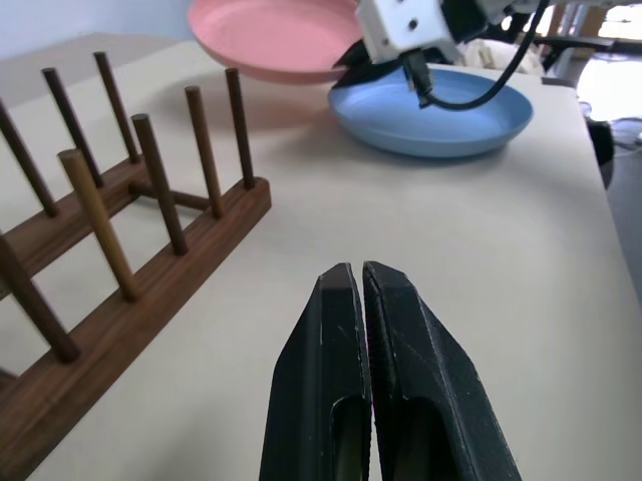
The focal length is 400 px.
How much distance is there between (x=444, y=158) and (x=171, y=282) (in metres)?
0.24

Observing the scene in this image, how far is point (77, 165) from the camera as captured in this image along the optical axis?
14.2 cm

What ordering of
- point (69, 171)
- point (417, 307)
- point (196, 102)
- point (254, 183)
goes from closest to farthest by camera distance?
point (417, 307) < point (69, 171) < point (196, 102) < point (254, 183)

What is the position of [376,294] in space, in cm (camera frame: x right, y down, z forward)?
(1.2, 1.1, 8.1)

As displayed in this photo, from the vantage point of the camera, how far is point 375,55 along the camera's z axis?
27.9cm

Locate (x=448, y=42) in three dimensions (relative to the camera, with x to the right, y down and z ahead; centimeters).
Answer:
(9.1, -14.1, 27.9)

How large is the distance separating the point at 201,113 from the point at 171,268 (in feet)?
0.27

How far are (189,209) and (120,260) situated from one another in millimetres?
106

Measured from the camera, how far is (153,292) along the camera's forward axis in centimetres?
19.5

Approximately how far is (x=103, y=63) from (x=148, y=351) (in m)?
0.20

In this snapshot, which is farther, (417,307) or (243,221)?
(243,221)

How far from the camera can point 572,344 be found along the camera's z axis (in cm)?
19.0

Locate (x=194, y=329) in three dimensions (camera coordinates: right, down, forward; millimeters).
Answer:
(-64, 45, 200)

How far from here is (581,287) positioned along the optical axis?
22.1 cm

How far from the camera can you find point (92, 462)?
150mm

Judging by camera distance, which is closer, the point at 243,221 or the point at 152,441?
the point at 152,441

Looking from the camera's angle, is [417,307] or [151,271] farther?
[151,271]

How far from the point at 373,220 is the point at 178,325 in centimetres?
13.9

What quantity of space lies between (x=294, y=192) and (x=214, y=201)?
0.244 ft

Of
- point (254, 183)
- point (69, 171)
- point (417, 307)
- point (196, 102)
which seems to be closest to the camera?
point (417, 307)

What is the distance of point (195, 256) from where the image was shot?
0.708ft

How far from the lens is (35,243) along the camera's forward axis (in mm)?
236

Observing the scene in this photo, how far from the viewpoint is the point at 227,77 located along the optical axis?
8.97 inches
